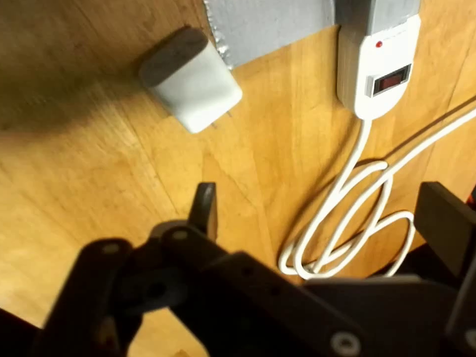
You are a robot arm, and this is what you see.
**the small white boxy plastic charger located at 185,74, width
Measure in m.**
0.049 m

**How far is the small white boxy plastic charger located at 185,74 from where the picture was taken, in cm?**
19.0 cm

